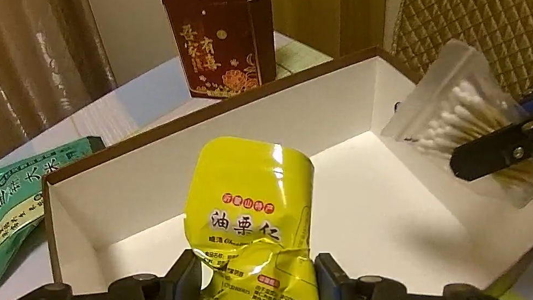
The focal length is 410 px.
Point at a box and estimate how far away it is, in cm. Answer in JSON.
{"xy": [219, 18], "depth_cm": 43.1}
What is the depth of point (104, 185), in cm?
33.6
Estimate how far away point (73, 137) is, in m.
0.515
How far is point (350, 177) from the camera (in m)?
0.417
